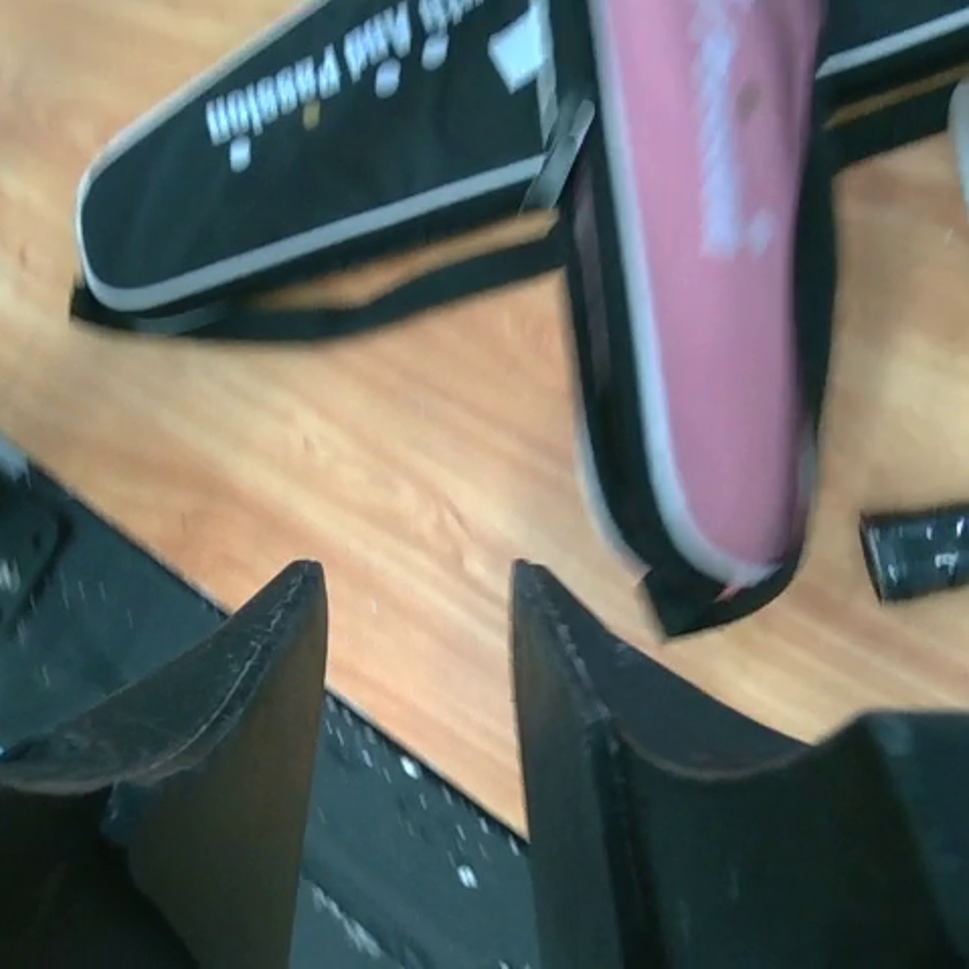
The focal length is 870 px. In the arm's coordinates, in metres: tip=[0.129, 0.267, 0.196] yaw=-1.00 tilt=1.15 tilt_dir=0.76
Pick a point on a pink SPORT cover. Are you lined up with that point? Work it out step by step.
Pink SPORT cover: at (702, 59)
Spot straight below the gripper: (607, 635)
Offset right in the image ≈ 0.058 m
Offset up in the image ≈ 0.127 m
Image right, in the arm's axes = (cos(yaw), sin(yaw)) = (cos(-1.00), sin(-1.00)) = (0.540, -0.841)
Image up, in the arm's axes = (-sin(yaw), cos(yaw)) = (0.841, 0.540)
Move = offset right * image right + offset up * image up = 0.058 * (0.540, -0.841) + 0.127 * (0.841, 0.540) = (0.138, 0.020) m
Goal = tip + move = (0.129, 0.267) + (0.138, 0.020) = (0.267, 0.287) m
Length of the move = sqrt(0.138^2 + 0.020^2) = 0.139 m
Lined up (within 0.02 m)? 0.139 >= 0.02, so no
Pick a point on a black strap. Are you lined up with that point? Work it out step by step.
Black strap: at (221, 322)
Spot straight below the gripper: (607, 635)
Offset right in the image ≈ -0.169 m
Offset up in the image ≈ 0.148 m
Image right, in the arm's axes = (cos(yaw), sin(yaw)) = (cos(-1.00), sin(-1.00)) = (0.540, -0.841)
Image up, in the arm's axes = (-sin(yaw), cos(yaw)) = (0.841, 0.540)
Move = offset right * image right + offset up * image up = -0.169 * (0.540, -0.841) + 0.148 * (0.841, 0.540) = (0.033, 0.222) m
Goal = tip + move = (0.129, 0.267) + (0.033, 0.222) = (0.162, 0.489) m
Length of the move = sqrt(0.033^2 + 0.222^2) = 0.224 m
Lined up (within 0.02 m)? 0.224 >= 0.02, so no
